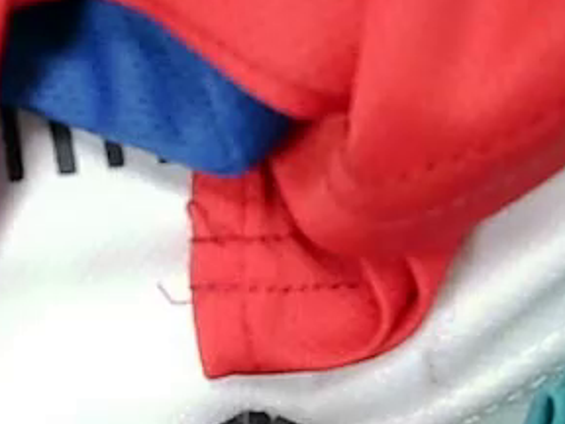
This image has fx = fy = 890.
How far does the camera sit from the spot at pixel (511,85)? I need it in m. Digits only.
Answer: 0.084
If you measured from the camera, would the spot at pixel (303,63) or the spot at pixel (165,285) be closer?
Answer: spot at pixel (303,63)
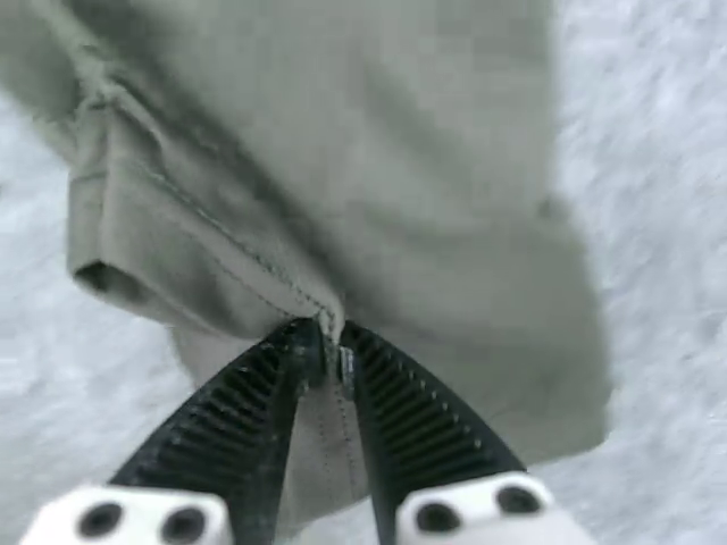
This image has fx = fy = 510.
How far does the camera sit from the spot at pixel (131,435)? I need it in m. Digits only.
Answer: 0.188
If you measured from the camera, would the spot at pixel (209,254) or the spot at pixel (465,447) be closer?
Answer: spot at pixel (465,447)
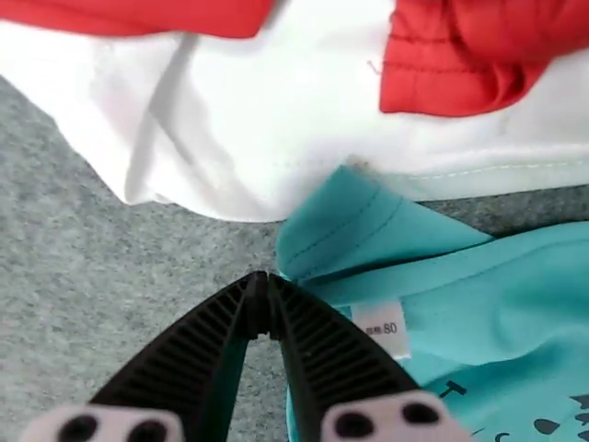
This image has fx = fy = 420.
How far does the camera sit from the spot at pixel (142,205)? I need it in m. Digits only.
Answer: 0.134
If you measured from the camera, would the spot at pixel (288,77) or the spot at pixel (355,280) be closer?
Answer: spot at pixel (288,77)
